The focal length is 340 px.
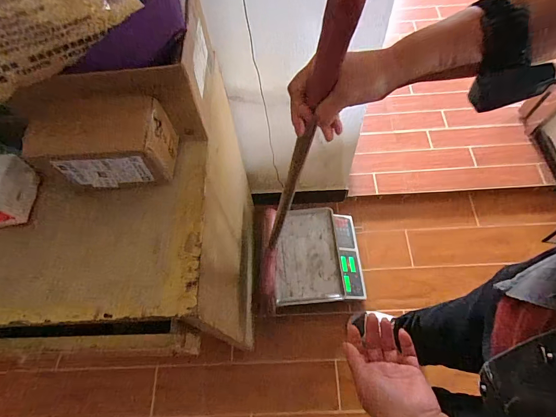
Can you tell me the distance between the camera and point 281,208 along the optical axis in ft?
2.25

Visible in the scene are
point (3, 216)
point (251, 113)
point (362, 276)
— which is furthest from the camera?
point (362, 276)

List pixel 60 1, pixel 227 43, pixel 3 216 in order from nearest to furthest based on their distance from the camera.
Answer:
pixel 60 1
pixel 3 216
pixel 227 43

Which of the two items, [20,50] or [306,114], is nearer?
[306,114]

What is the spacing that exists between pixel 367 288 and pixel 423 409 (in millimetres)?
901

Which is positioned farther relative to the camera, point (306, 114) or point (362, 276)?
point (362, 276)

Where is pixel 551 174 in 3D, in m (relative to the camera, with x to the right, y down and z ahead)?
(1.088, -0.136, 1.364)

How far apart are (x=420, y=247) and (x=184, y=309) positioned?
3.521 feet

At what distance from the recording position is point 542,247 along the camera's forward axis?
4.176 feet

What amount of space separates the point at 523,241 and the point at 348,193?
68.9cm

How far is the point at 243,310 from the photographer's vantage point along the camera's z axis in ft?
3.10

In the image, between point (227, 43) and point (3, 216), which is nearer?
point (3, 216)

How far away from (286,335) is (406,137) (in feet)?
3.12

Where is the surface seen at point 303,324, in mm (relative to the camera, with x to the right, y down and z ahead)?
(89, 413, 1214)

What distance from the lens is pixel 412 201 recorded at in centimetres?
138.8

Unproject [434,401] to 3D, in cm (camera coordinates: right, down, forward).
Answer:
(16.4, 20.2, 35.9)

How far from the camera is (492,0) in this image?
332 millimetres

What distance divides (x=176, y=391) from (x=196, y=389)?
61 mm

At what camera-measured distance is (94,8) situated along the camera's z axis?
44.7 cm

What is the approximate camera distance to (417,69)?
0.35 metres

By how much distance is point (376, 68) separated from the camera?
347 millimetres

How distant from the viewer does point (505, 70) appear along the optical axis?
0.34 m

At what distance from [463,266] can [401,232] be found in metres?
0.25
